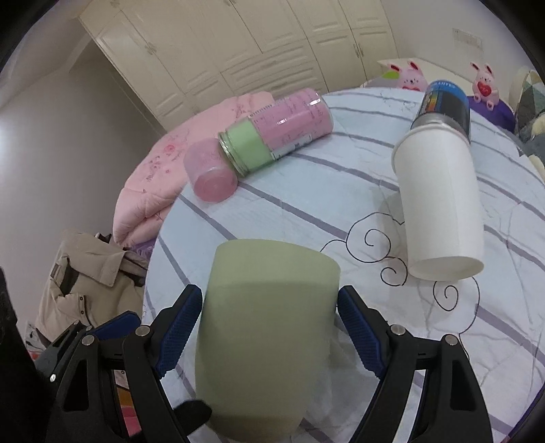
1. Which is nearer in depth, the pink-and-green jar at pixel [276, 130] or the white paper cup at pixel [439, 204]?
The white paper cup.
2. Does the camera see the pink cup at pixel [211, 174] from a shorter distance than the pale green cup at pixel [262, 327]? Return a boolean.
False
3. Under 0.04 m from the camera, point [225, 307]? Return a boolean.
False
4. State how much farther from the camera point [235, 99] is than point [332, 321]. Roughly is fine.
1.08 m.
5. In this picture, how far from the camera is point [298, 312]? Roughly is fine.
0.09 m.
6. Point [153, 103] — depth? Roughly is fine.
1.51 m.
